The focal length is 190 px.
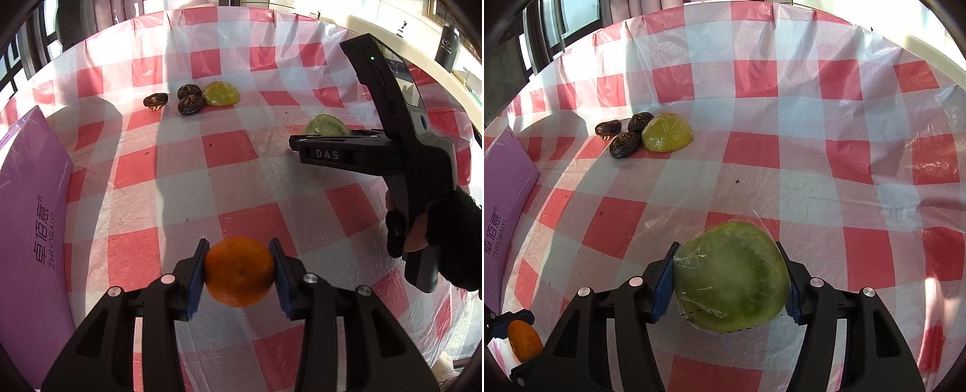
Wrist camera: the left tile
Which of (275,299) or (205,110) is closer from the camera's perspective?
(275,299)

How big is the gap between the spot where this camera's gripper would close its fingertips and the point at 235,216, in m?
0.04

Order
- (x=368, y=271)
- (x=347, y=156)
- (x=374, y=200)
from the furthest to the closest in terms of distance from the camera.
(x=374, y=200)
(x=368, y=271)
(x=347, y=156)

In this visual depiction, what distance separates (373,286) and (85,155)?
39.8cm

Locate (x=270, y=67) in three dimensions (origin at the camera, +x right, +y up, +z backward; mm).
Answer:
(61, 260, -297)

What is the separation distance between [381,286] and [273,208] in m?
0.14

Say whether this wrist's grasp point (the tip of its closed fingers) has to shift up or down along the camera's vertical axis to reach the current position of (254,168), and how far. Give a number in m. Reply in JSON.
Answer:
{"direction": "up", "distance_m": 0.066}

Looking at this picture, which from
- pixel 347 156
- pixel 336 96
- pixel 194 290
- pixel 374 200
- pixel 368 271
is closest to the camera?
pixel 194 290

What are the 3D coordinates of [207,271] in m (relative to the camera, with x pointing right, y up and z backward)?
(-0.017, -0.039, -0.093)

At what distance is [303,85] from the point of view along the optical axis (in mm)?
303

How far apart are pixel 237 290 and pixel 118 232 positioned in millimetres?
132

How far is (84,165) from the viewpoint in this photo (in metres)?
0.19

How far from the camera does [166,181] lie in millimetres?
182

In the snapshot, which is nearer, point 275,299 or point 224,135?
point 275,299

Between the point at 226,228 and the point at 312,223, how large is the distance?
0.258 ft

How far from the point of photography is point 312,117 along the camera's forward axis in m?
0.26

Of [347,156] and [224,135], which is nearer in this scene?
[347,156]

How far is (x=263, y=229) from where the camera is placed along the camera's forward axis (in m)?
0.16

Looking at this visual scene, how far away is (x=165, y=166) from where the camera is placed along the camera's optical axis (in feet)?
0.63

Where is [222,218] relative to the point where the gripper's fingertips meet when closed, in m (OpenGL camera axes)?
(-0.015, 0.017, -0.032)

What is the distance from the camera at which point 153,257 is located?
0.461ft

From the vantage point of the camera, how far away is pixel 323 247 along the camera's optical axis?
0.15 meters

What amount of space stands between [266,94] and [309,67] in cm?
13.2

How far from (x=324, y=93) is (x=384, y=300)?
36.0 centimetres

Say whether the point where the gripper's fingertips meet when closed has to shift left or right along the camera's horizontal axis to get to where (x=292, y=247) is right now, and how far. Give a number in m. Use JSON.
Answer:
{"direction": "right", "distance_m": 0.045}

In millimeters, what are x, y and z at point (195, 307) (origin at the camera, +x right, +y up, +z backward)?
(-21, -52, -76)

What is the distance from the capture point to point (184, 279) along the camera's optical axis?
79mm
